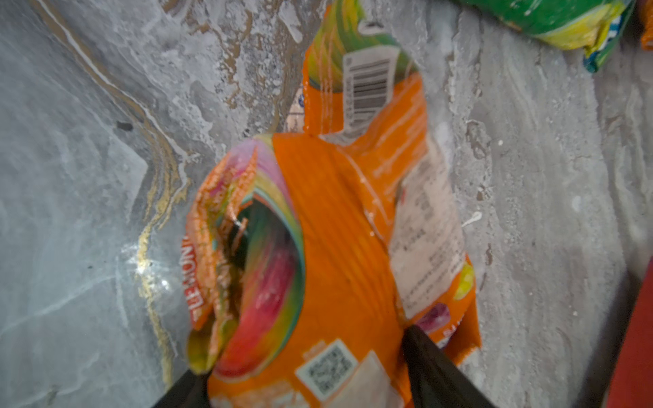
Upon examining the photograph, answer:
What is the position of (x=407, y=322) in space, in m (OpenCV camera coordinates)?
(0.029, 0.034, 0.076)

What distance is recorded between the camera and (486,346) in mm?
136

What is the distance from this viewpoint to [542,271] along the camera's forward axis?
0.147 metres

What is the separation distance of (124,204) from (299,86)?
0.275ft

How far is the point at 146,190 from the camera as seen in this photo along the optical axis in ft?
0.291

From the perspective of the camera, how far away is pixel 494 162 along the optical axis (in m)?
0.134

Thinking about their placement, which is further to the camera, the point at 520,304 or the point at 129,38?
the point at 520,304

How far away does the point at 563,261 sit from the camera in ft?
0.498

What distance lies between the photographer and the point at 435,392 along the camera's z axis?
0.204ft

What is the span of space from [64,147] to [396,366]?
0.450 feet

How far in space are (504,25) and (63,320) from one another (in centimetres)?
25.0

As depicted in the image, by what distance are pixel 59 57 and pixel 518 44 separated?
0.223 meters

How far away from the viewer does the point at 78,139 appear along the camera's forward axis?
0.272ft

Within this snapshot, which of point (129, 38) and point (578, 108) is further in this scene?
point (578, 108)

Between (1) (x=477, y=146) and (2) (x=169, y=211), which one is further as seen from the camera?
(1) (x=477, y=146)

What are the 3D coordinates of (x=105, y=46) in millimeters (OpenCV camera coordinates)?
(-79, -57, 84)

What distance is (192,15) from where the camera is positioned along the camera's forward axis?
0.300 feet
